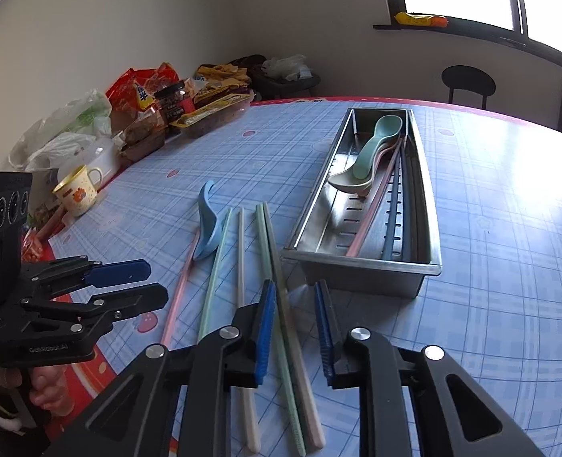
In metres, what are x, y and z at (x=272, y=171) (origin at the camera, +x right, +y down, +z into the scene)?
(-0.011, -0.073, 0.315)

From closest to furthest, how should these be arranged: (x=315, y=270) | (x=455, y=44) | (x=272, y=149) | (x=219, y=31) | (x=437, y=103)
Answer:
(x=315, y=270) < (x=272, y=149) < (x=437, y=103) < (x=455, y=44) < (x=219, y=31)

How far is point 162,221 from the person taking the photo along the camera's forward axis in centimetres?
29.7

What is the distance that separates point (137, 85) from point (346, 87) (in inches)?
38.76

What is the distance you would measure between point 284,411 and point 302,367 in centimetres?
3.1

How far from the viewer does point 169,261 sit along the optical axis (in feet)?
0.78

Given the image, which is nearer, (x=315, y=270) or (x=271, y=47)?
(x=315, y=270)

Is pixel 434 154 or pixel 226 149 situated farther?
pixel 226 149

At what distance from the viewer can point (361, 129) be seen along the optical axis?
1.112 feet

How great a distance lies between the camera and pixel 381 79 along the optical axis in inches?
38.44

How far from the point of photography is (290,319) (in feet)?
0.53

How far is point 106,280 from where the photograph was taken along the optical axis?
16.2 centimetres

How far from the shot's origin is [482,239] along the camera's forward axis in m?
0.16

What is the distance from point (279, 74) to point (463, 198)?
3.482 ft

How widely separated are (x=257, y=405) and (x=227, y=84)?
3.475ft

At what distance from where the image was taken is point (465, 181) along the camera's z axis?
0.21m

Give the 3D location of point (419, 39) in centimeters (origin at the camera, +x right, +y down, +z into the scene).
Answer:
(62.0, -86.8, 74.0)
